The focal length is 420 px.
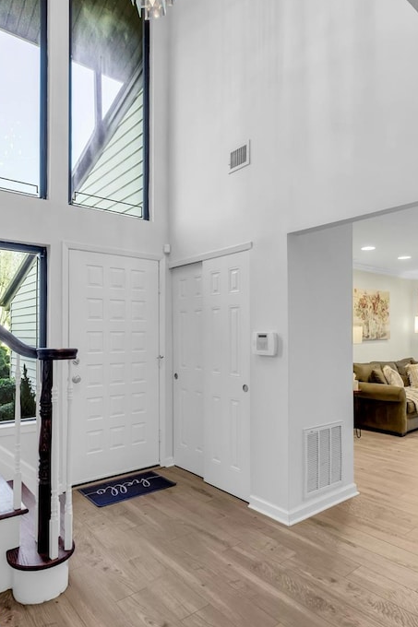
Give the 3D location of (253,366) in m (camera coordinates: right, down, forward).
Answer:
(0.35, 0.44, 3.40)

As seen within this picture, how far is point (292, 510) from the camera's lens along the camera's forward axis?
305 centimetres

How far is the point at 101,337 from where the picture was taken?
154 inches

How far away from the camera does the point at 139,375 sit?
4184 millimetres

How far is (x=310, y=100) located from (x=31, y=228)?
7.92 feet

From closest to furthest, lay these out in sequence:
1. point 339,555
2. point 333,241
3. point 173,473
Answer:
point 339,555
point 333,241
point 173,473

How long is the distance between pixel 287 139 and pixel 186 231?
4.54 feet

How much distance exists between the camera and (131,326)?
414 centimetres

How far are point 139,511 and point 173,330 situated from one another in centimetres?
183

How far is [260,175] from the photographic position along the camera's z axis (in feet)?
11.3

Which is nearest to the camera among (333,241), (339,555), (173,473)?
(339,555)

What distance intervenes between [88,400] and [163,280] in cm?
143

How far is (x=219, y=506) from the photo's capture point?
332cm

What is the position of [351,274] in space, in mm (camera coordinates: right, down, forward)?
(1205, -327, 3637)

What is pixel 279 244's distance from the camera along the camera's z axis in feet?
10.6

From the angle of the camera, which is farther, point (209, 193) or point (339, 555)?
point (209, 193)

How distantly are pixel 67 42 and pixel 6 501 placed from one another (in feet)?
12.7

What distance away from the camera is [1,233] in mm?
3415

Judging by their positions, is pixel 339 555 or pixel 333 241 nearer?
pixel 339 555

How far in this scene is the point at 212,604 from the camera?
2.09m

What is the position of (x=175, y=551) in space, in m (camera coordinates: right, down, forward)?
(-0.21, 1.52, 2.61)

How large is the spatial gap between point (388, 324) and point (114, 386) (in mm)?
5916
